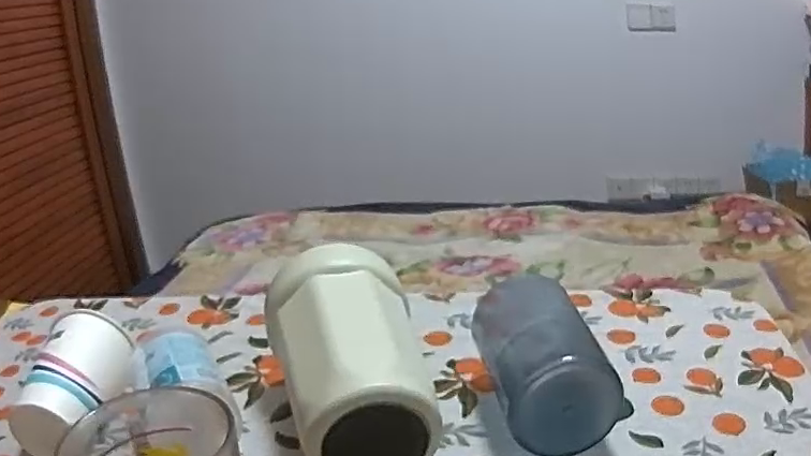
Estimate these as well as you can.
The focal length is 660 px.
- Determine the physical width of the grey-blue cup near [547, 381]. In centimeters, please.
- 6.0 centimeters
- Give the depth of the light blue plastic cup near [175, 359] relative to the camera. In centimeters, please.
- 35.9 centimeters
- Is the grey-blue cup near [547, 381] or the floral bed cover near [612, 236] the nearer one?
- the grey-blue cup
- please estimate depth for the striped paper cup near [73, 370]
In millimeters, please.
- 366 millimeters
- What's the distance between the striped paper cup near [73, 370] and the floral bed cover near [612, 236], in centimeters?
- 116.7 centimeters
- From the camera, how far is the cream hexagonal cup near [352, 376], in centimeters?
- 30.4 centimeters
